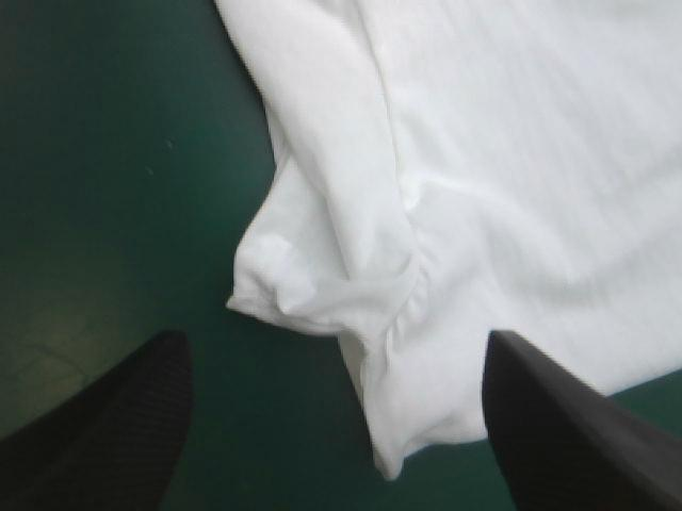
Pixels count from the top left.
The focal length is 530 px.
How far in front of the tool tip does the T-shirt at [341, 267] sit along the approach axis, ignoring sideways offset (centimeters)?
10.4 cm

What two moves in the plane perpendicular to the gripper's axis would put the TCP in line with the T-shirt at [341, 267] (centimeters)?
right by 0.1 cm; down by 2.3 cm

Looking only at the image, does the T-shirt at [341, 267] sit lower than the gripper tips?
no

